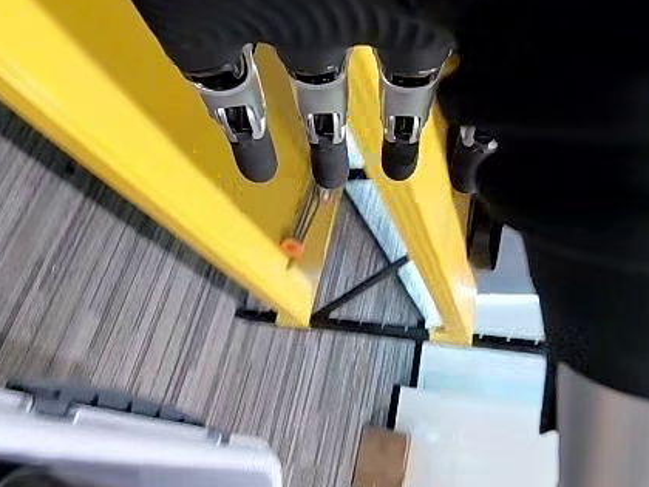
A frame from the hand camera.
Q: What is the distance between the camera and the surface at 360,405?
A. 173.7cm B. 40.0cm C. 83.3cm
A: A.
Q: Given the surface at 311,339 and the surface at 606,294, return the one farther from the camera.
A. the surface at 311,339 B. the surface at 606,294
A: A.
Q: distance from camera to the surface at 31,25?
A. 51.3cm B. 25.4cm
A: A.
